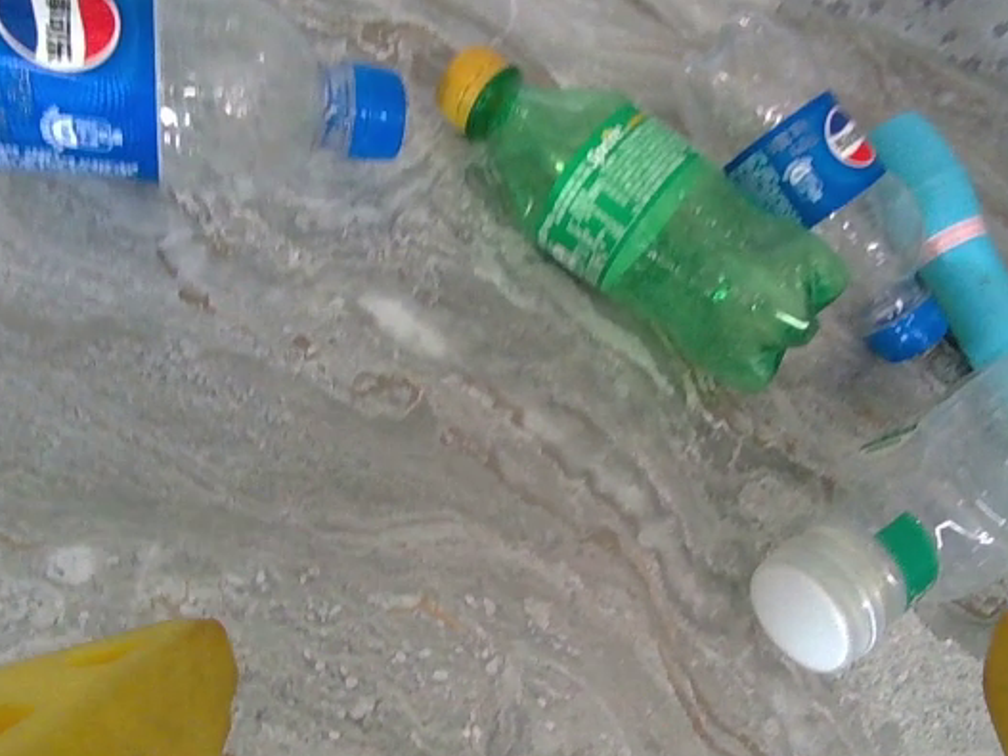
Splitting the photo down the middle, which half would be wrong to throw away if the teal tube is needed, right or left? Return JSON.
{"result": "right"}
If a robot told to pick up whichever of the teal tube or the bottle near column 595, row 182 is on the right grabbed the wrong one, which did it grab? Return JSON.
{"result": "the bottle"}
Printing this photo line by line beginning at the top, would the teal tube start printing later than the yellow cap near column 477, row 64? Return JSON.
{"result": "yes"}
